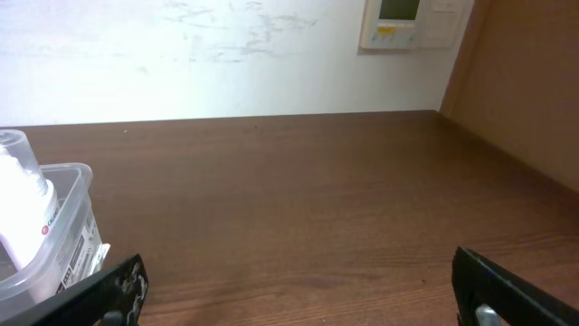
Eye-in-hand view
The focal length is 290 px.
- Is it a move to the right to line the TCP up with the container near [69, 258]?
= no
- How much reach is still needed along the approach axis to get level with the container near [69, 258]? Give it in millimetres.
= 92
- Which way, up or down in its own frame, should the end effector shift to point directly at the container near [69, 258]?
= down
